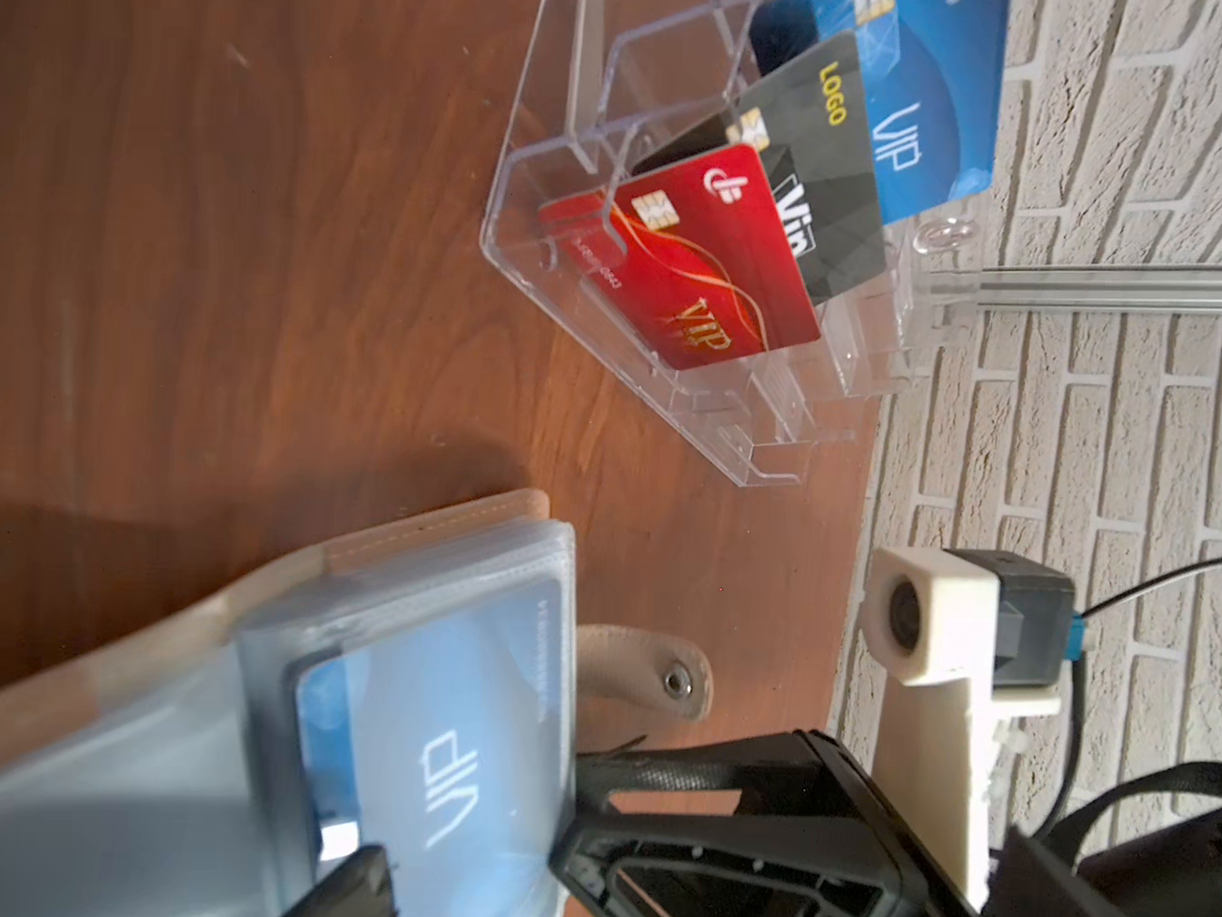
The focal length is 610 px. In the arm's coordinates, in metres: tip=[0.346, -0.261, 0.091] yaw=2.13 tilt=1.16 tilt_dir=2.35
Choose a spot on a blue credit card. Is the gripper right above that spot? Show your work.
Blue credit card: at (443, 765)
Where the gripper would land: (450, 769)
Offset right in the image ≈ -0.001 m
Offset up in the image ≈ 0.002 m
Image right, in the arm's axes = (cos(yaw), sin(yaw)) = (cos(2.13), sin(2.13)) = (-0.531, 0.848)
Image up, in the arm's axes = (-sin(yaw), cos(yaw)) = (-0.848, -0.531)
Move = offset right × image right + offset up × image up = -0.001 × (-0.531, 0.848) + 0.002 × (-0.848, -0.531) = (-0.001, -0.002) m
Target = tip + move = (0.346, -0.261) + (-0.001, -0.002) = (0.345, -0.263) m
Length of the move = √((-0.001)² + (-0.002)²) = 0.002 m
Lined up (within 0.02 m)? 0.002 < 0.02, so yes
